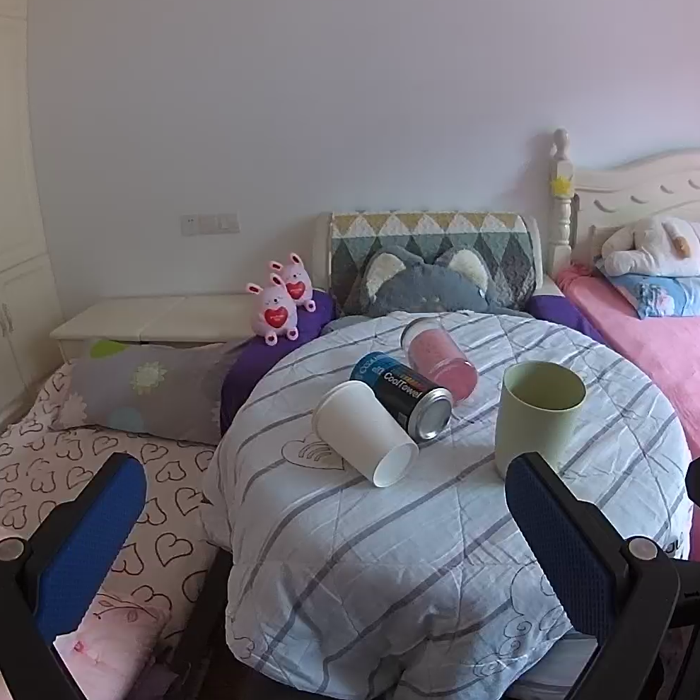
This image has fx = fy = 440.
The green cup near 530,431 to the striped quilt near 412,594, how far, in cm? Roughly is fine. 17
Would you say the green cup near 530,431 or the blue can is farther from the camera? blue can
So how far away from us is the white paper cup near 350,418 in this picture, in cm? Roughly is fine. 40
what's the real distance the white paper cup near 350,418 to the blue can near 421,406
Use cm. Roughly is fine. 8
